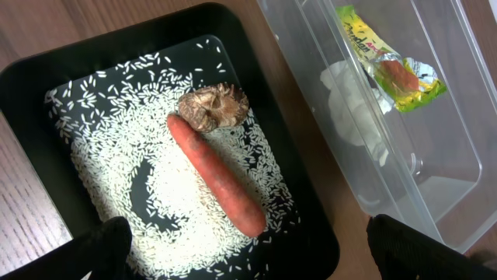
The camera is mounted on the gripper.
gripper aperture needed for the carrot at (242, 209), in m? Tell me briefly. Around 0.023m, I'd say.
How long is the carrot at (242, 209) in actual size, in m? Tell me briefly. Roughly 0.135m.
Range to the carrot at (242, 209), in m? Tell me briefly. Its depth is about 0.223m.
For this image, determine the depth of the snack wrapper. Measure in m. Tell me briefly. Close to 0.229m.
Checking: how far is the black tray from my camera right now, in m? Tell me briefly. Approximately 0.195m.
